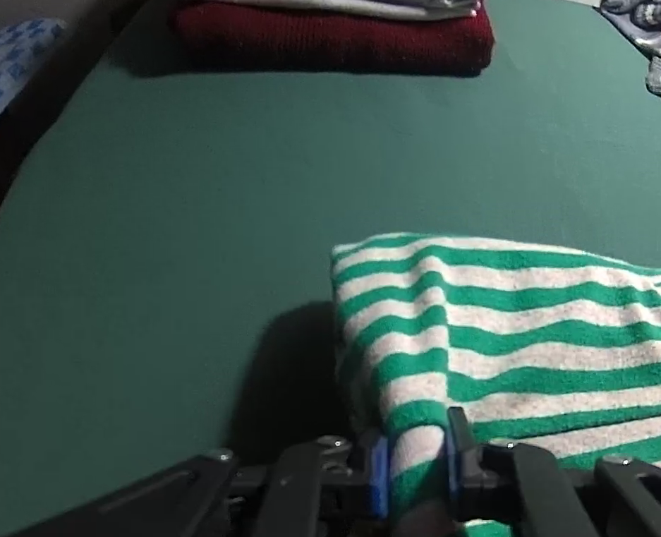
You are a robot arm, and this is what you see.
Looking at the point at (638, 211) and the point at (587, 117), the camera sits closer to the point at (638, 211).
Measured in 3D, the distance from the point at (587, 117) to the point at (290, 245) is 270 mm.
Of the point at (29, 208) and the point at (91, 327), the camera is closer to the point at (91, 327).
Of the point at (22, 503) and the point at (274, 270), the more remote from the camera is the point at (274, 270).
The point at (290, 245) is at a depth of 296 mm.
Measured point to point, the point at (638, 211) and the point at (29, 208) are 420 mm apart.
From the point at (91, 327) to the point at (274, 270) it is 107 mm.
